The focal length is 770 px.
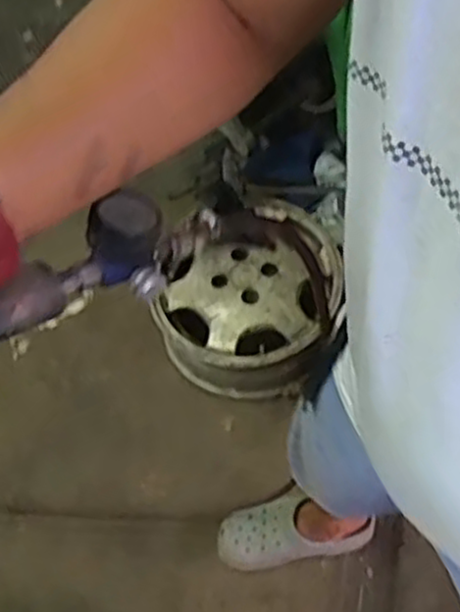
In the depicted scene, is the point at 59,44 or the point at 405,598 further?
the point at 405,598

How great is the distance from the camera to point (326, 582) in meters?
1.405

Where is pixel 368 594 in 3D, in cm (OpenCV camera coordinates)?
(25.1, 52.4, 138.3)

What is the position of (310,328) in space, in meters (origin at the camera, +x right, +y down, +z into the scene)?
(0.155, 0.043, 1.468)

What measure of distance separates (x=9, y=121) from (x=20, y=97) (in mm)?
16

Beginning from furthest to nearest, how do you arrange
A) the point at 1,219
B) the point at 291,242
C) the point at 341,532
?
1. the point at 291,242
2. the point at 341,532
3. the point at 1,219

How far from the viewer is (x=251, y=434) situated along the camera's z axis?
5.108ft

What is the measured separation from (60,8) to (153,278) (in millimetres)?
2002

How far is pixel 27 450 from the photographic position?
1.629 m

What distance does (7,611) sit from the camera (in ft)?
4.439

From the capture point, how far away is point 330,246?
5.164 feet

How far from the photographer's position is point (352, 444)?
727 millimetres

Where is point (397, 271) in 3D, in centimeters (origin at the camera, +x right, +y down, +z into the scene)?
(8.0, -1.7, 36.5)

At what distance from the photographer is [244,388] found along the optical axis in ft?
5.195

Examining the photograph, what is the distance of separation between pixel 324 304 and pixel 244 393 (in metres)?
0.255

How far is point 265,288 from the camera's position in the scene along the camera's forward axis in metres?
1.509

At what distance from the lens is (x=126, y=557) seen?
1.436m

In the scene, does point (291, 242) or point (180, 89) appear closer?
point (180, 89)

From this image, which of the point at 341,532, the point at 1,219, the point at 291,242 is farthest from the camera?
the point at 291,242

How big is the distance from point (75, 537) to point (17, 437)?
0.269 metres

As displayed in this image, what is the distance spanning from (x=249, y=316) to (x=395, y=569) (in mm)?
542

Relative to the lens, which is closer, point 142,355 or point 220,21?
point 220,21

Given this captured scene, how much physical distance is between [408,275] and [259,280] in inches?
45.55
